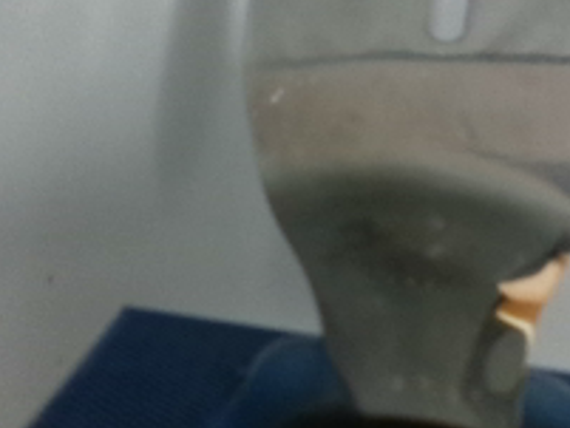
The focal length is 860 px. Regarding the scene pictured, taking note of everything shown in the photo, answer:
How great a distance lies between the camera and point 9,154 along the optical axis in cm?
13.8

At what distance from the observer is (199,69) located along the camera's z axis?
142 millimetres

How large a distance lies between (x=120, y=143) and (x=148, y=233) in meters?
0.02

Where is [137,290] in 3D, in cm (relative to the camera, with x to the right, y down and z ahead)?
(-2.2, 1.1, 13.3)

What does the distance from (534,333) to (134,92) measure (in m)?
0.07

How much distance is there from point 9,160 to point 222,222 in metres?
0.04

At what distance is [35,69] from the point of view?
14.2 centimetres

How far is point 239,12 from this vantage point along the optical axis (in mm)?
144

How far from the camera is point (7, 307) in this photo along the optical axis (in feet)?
0.43

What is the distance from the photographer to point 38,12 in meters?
0.14

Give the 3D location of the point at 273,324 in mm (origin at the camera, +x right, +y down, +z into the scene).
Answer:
(-2, 17, 131)

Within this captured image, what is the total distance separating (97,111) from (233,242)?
0.101 feet

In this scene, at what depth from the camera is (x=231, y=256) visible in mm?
134

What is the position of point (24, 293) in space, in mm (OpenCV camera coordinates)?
(-39, 12, 133)

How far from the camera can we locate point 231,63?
0.14m

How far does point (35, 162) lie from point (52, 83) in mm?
14

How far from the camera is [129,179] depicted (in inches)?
5.40
